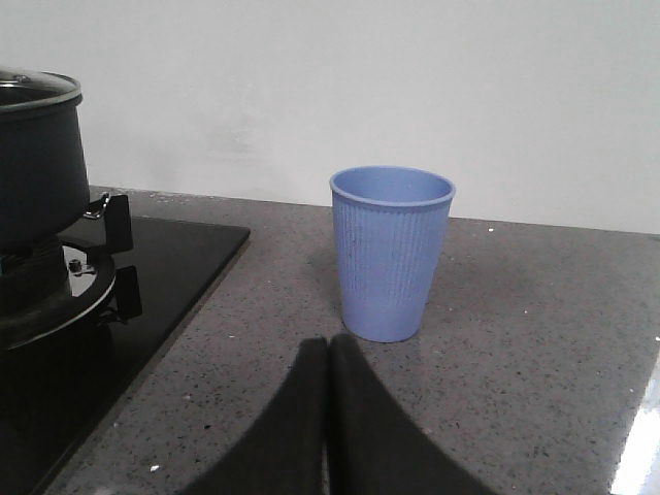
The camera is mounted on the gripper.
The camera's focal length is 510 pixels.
**If I'm looking through this camera, how far away is the surface at 474,233 (inches)?**
21.1 inches

**Distance between the surface at 334,60 and the surface at 398,369 please
(Unit: inches)**
13.4 inches

**Which lies at a shorter distance from the camera: the surface at 228,374 or the surface at 18,30?**
the surface at 228,374

**Along the viewing direction, how far away is the surface at 275,245 (inches)?**
19.5 inches

